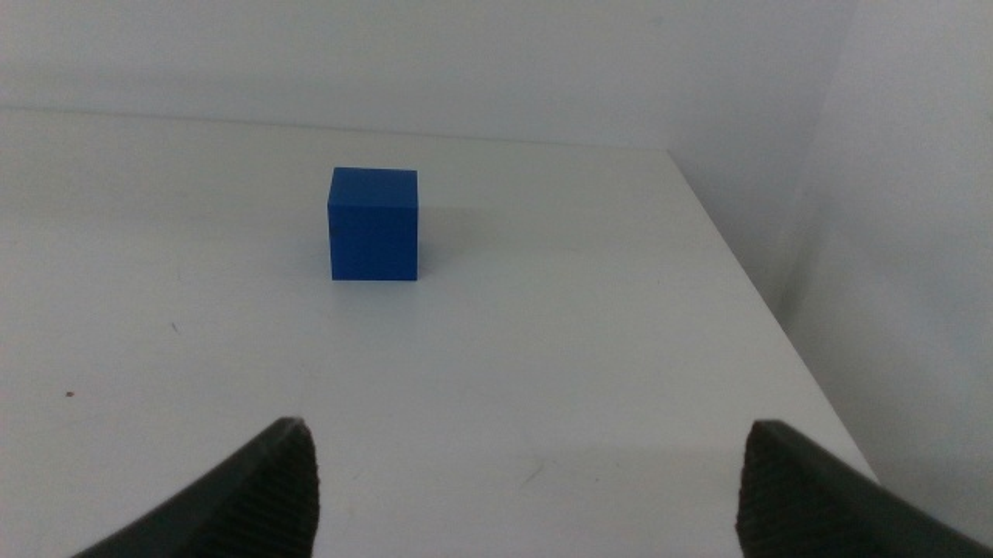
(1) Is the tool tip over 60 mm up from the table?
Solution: yes
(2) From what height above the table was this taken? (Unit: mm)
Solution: The camera is at 228 mm.
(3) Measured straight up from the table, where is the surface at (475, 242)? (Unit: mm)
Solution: It's 0 mm up.
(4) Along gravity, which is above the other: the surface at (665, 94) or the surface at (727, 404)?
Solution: The surface at (665, 94) is higher.
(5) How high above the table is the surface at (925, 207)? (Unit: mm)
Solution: It's 39 mm up.
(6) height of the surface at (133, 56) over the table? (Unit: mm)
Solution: Its height is 56 mm.
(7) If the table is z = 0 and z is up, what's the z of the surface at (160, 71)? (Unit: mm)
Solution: It's 44 mm up.
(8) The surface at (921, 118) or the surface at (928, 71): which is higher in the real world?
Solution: The surface at (928, 71) is higher.
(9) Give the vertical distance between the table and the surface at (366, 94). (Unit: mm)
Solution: It's 38 mm up.
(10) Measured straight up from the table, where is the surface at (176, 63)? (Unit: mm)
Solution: It's 52 mm up.
